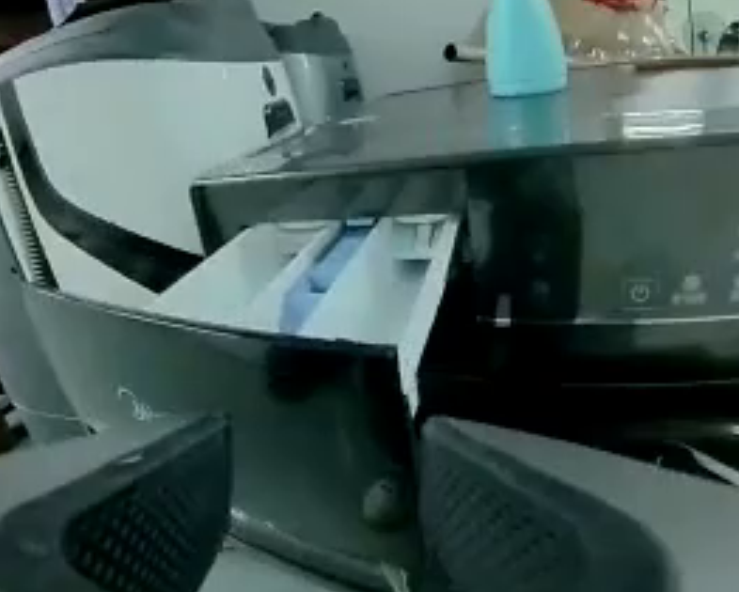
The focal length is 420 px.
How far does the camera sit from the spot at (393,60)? About 151.5 cm
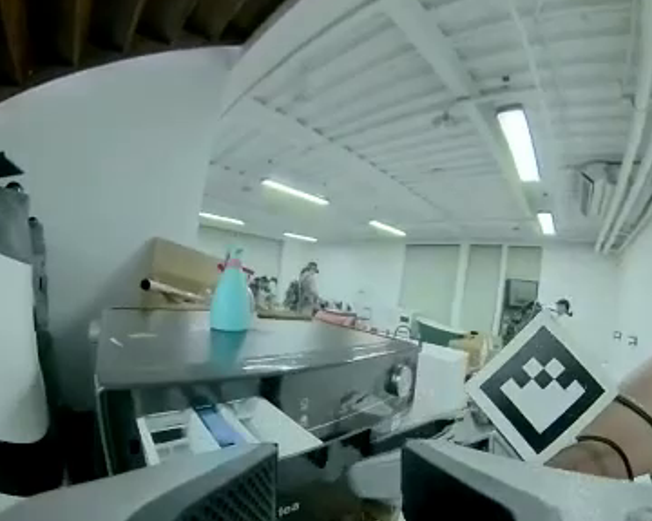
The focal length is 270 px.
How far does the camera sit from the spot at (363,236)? About 545.0 cm
